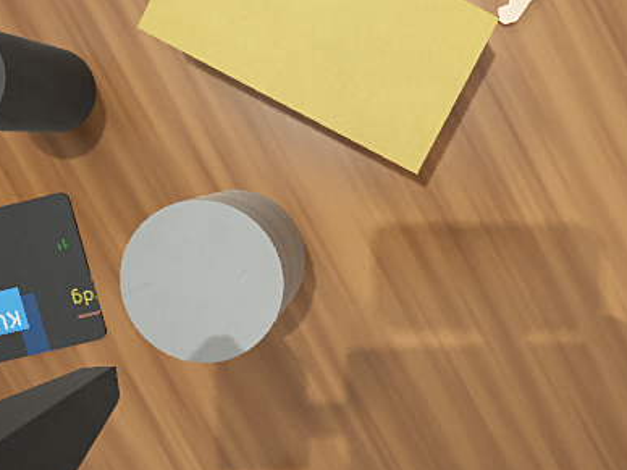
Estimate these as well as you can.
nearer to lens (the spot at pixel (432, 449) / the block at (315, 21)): The block at (315, 21).
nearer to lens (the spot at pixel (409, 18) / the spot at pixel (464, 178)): The spot at pixel (409, 18).
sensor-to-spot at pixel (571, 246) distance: 6.4 inches.
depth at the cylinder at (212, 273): 6.1 inches.
